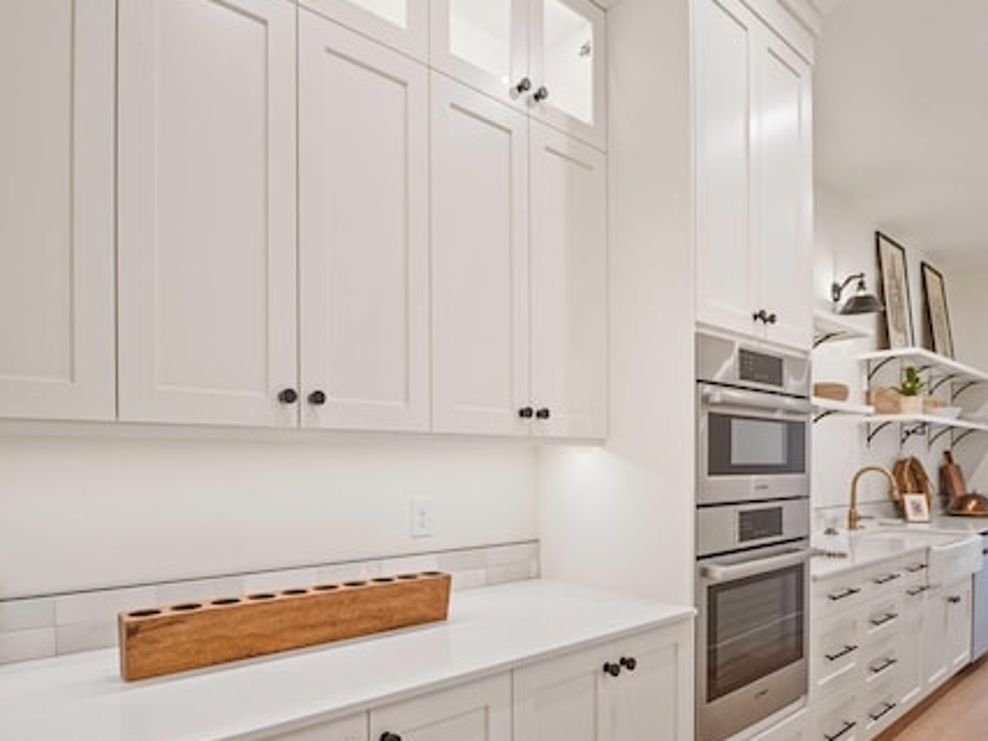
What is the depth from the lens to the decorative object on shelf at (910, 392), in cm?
409.0
